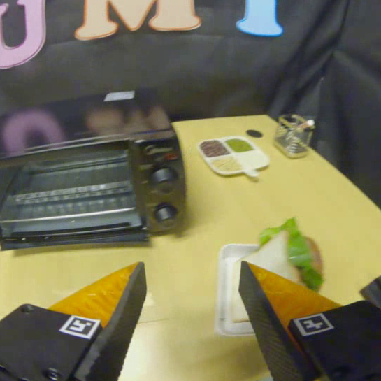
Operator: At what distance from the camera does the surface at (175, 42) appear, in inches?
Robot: 20.6in.
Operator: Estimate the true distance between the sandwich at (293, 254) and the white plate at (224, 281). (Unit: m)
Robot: 0.136m.
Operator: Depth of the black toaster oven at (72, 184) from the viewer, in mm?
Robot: 401mm.
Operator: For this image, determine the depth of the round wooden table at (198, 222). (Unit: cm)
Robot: 39.1cm.
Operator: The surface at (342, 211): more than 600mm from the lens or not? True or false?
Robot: False.
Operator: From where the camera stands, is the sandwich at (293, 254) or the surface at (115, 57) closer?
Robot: The sandwich at (293, 254).
